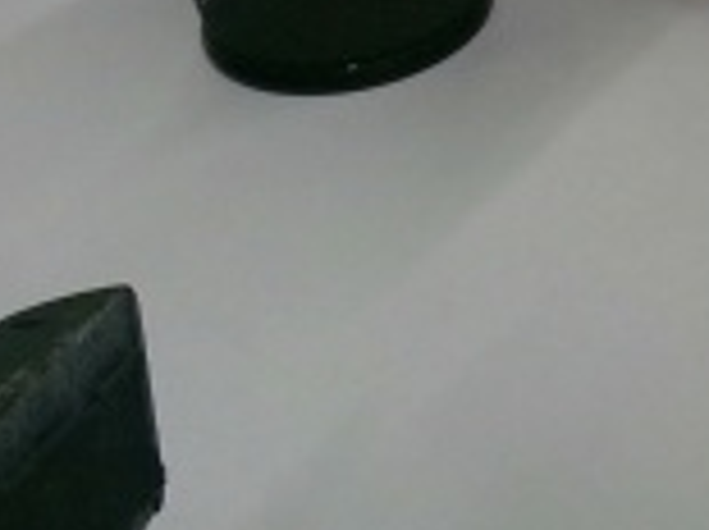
Q: What is the depth value of the surface at (610, 258)? I need it in m. Roughly is fine. Tell me briefly.
A: The surface at (610, 258) sits 0.20 m from the camera.
Q: Depth comparison between the surface at (130, 2) and the surface at (75, 249): which is farther? Answer in a sentence.
A: Seen from the camera, of the surface at (130, 2) and the surface at (75, 249) the further one is the surface at (130, 2).
Q: Has the surface at (221, 217) got more than 0.4 m of space between it and the camera?
A: No.
Q: Given 0.5 m, is the surface at (166, 207) nearer the camera than that?
A: Yes.
Q: Give the depth of the surface at (57, 153) relative to the camera. I need it in m. Roughly is fine. Answer in a sentence.
A: The camera sees the surface at (57, 153) at a depth of 0.27 m.
Q: Please estimate how far the surface at (610, 258) lies from the surface at (75, 249). I need it in m. Roughly is fine. Answer in a sentence.
A: The distance from the surface at (610, 258) to the surface at (75, 249) is 0.12 m.
